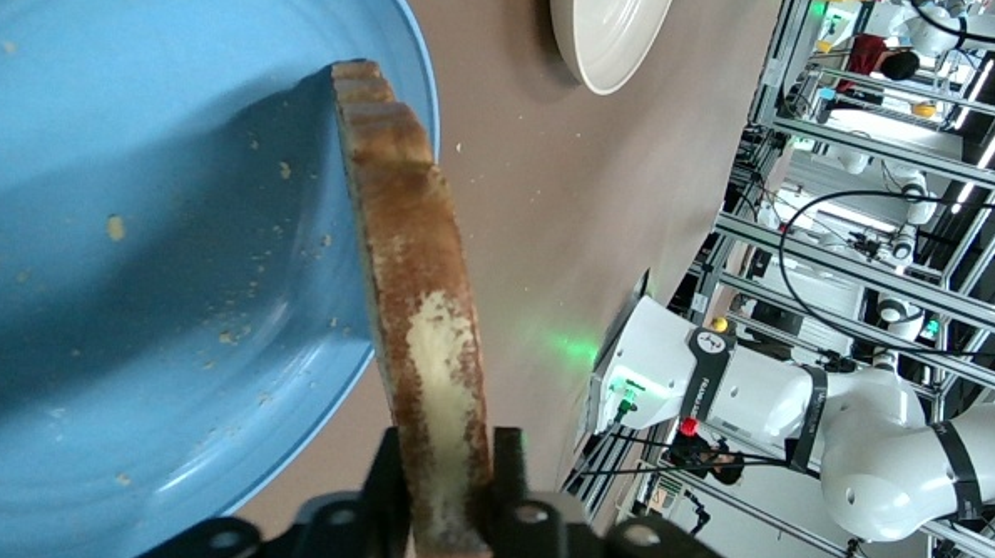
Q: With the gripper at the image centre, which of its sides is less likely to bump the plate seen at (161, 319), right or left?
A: Right
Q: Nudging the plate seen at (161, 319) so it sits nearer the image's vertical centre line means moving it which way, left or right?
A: Right
